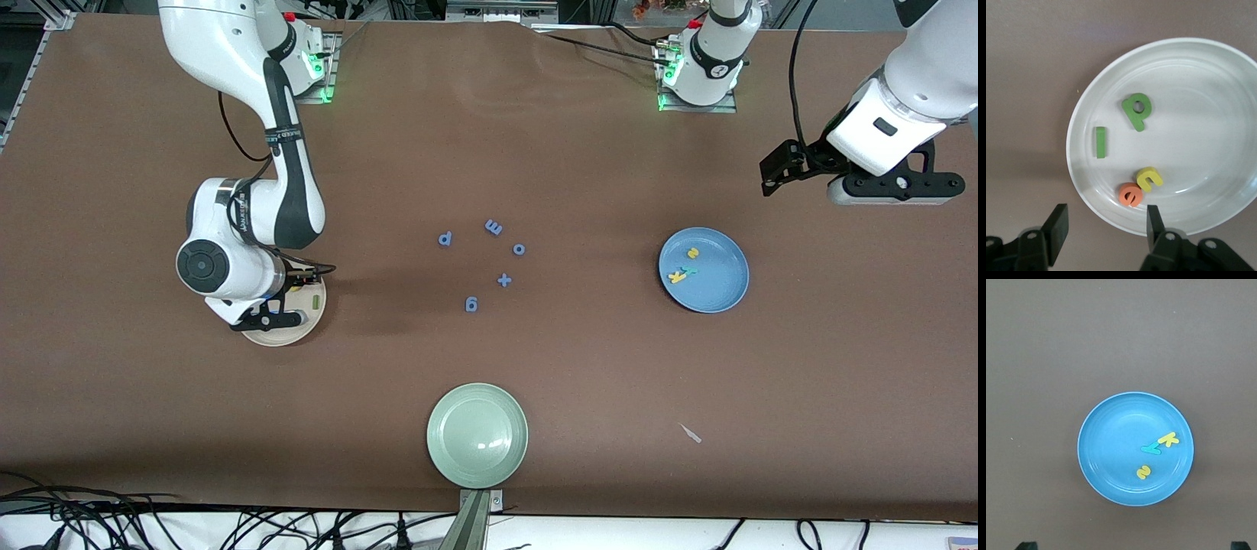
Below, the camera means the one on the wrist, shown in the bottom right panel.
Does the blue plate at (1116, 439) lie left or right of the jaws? Left.
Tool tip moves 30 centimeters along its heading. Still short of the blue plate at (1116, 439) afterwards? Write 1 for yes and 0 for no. 1
